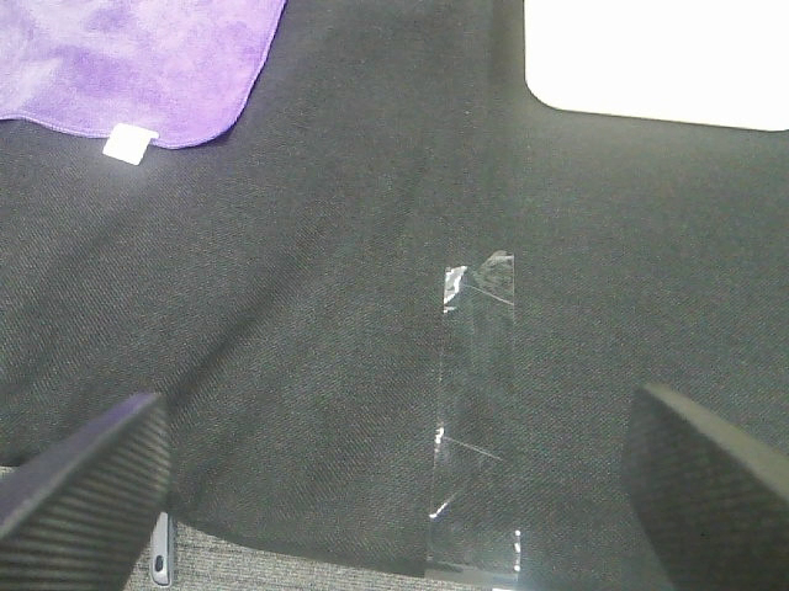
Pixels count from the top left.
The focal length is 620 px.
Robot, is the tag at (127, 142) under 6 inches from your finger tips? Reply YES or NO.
NO
